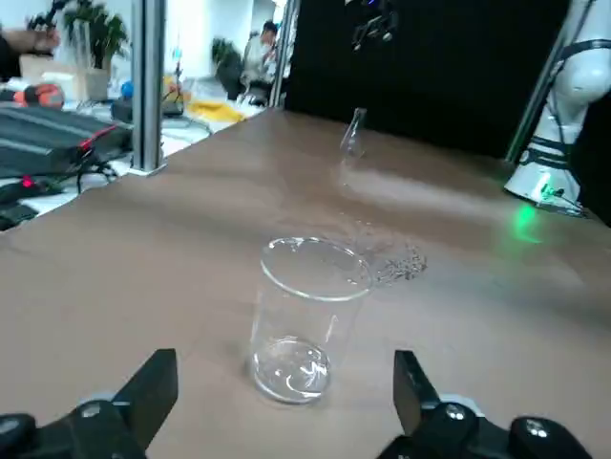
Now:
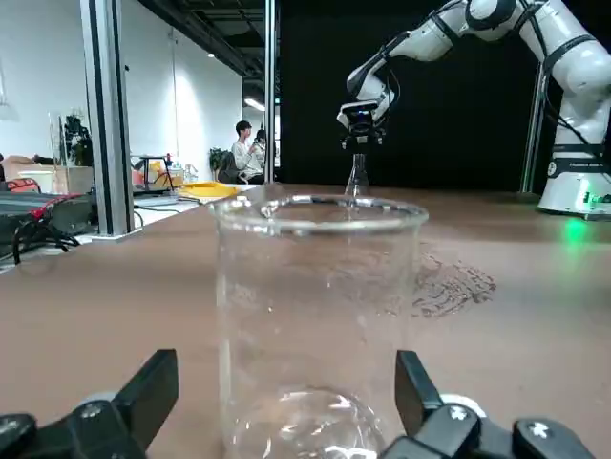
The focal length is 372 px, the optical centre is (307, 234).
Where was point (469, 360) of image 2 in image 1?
[382, 321]
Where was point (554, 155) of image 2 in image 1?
[530, 145]
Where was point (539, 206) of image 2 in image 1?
[505, 186]
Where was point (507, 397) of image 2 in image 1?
[393, 346]
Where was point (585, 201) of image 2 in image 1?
[542, 191]
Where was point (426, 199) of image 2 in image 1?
[414, 157]
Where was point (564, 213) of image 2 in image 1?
[522, 198]
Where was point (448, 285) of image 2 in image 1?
[393, 261]
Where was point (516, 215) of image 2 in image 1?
[481, 193]
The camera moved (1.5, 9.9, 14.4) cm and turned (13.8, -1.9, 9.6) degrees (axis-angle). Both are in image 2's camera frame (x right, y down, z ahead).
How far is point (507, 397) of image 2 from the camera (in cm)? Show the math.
Match in image 1: (393, 346)
Lens distortion: small
With the camera's turn undone = (393, 346) rotated by (-13.8, 1.9, -9.6) degrees = (444, 435)
Parallax in x = 444 − 507 = -63 px
Pixels from centre = 444 − 307 = 137 px
Depth = (focal length × move right − pixels from centre × move ahead) / parallax = (372 × 1.5 − 137 × 14.4) / (-63) = (558 − 1972.8) / (-63) = -1414.8 / (-63) = 22.5 cm
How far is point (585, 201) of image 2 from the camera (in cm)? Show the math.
Match in image 1: (542, 191)
Lens distortion: small
With the camera's turn undone = (542, 191) rotated by (-13.8, 1.9, -9.6) degrees = (554, 240)
Parallax in y = 240 − 201 = 39 px
Pixels from centre = 240 − 234 = 6 px
Depth = (focal length × move down − pixels from centre × move ahead) / parallax = (372 × 9.9 − 6 × 14.4) / 39 = (3682.8 − 86.4) / 39 = 3596.4 / 39 = 92.2 cm
